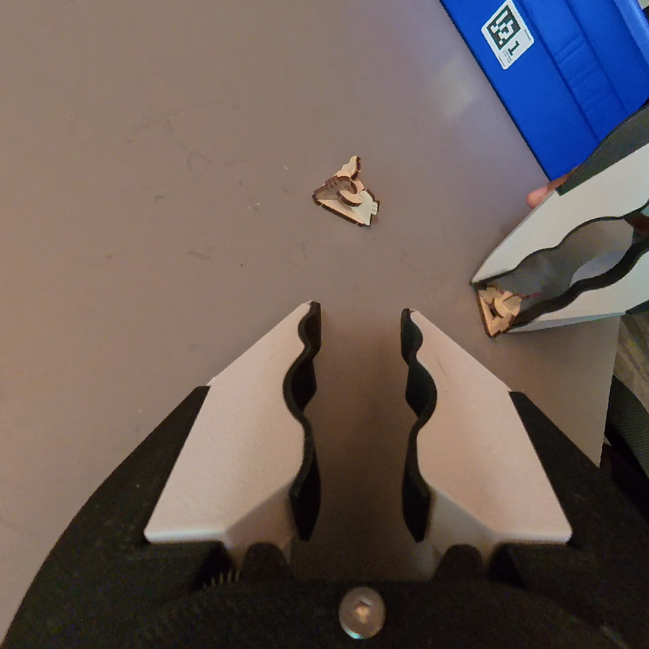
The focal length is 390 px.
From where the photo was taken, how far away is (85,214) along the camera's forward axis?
13.4cm

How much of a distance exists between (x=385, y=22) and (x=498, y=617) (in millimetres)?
351

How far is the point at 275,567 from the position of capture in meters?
0.057

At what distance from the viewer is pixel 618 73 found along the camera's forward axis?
0.295 m

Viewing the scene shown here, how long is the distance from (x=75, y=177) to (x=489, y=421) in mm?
144

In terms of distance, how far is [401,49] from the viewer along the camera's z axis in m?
0.288

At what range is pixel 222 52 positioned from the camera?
0.625 ft

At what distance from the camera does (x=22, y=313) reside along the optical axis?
4.55 inches

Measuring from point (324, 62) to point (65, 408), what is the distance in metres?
0.220

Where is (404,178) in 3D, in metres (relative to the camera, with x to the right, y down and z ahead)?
(0.052, -0.087, 0.236)

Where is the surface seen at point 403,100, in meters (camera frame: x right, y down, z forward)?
(0.056, -0.149, 0.265)

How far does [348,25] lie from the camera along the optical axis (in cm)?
25.9

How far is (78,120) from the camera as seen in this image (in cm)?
14.4

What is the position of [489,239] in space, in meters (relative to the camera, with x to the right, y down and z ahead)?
(0.120, -0.060, 0.268)

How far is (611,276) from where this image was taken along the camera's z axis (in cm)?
19.3
